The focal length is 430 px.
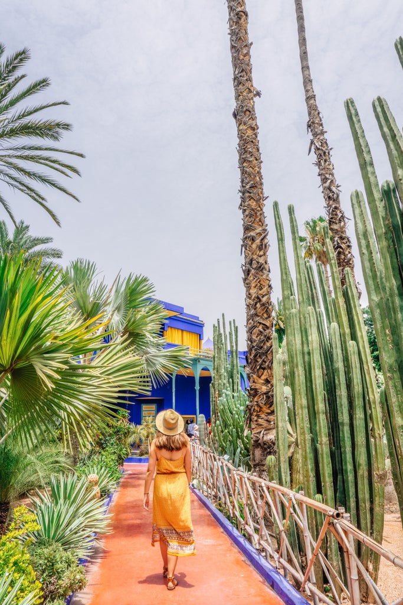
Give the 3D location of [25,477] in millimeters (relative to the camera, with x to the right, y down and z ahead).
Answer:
(-3090, 3064, 7457)

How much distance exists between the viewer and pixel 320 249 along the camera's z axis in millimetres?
7758

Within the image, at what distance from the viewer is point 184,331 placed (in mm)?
25406

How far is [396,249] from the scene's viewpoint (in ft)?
9.71

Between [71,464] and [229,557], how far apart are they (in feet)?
20.8

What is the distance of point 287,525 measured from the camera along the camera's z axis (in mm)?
4145

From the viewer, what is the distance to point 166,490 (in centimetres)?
397

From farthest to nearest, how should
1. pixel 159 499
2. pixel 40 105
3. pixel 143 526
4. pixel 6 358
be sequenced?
pixel 40 105, pixel 143 526, pixel 159 499, pixel 6 358

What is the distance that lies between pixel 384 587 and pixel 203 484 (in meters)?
4.95

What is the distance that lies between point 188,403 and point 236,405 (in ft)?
50.5

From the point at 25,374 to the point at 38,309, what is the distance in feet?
1.91

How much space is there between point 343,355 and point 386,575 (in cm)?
302

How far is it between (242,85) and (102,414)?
587cm

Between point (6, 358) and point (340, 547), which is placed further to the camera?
point (340, 547)

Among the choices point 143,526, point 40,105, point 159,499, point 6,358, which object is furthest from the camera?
point 40,105

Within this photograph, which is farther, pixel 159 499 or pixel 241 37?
pixel 241 37

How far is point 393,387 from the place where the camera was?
291cm

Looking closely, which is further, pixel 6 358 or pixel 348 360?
pixel 348 360

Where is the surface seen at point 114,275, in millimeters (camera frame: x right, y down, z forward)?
(-1905, -590, 9352)

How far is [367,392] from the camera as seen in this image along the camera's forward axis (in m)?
4.07

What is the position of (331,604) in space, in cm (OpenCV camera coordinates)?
(93, 215, 303)

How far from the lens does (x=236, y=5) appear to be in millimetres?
7719

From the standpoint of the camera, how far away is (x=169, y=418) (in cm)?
402
